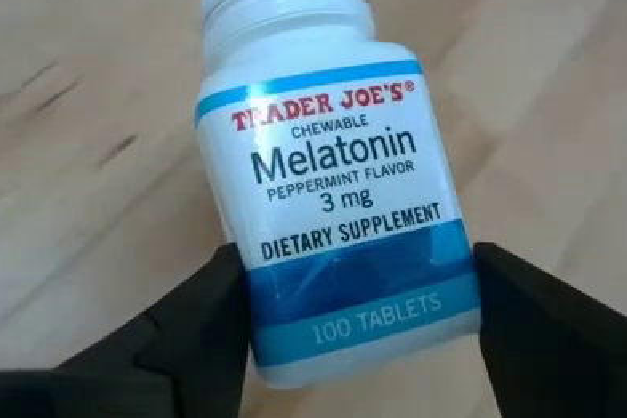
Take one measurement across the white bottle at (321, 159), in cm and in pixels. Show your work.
Physical size ≈ 4.6 cm
Edges: (212, 188), (437, 130)
Size in the image = sqrt((437 - 212)^2 + (188 - 130)^2) = 232 px
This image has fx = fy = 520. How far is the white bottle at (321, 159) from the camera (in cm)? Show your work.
Depth = focal length * physical size / size in the image = 520 * 4.6 / 232 = 10.3 cm
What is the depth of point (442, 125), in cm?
19.6
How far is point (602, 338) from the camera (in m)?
0.066
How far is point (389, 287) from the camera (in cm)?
9.5
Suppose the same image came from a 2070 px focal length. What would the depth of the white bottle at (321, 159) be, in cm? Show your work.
Depth = focal length * physical size / size in the image = 2070 * 4.6 / 232 = 41.0 cm
